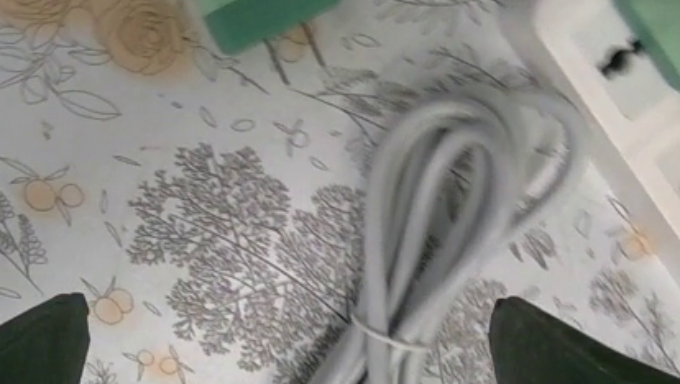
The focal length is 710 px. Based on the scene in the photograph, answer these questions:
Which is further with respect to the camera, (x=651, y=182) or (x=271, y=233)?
(x=271, y=233)

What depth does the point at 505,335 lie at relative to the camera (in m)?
0.14

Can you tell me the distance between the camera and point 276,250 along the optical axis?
25.2 centimetres

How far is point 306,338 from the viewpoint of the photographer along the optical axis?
260 mm

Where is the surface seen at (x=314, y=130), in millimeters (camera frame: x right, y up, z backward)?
(-9, 21, -245)

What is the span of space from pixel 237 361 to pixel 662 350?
0.533 feet

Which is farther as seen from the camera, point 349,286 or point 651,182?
point 349,286

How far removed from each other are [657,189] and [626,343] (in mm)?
73

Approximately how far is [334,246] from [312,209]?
0.02m

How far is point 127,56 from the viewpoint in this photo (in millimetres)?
234

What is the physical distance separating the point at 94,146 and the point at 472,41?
5.25 inches

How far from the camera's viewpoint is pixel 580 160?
252mm

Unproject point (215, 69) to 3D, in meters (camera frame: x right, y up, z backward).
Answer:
(-0.042, 0.041, -0.238)

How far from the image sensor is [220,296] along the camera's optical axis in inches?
9.98

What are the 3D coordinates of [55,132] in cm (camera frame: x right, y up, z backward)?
(-9.7, 2.0, -23.7)

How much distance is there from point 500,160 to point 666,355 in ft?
0.36

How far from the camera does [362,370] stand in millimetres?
246

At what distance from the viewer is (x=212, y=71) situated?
23.8 cm

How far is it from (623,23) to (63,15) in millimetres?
176

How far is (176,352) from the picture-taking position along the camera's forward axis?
0.26 metres
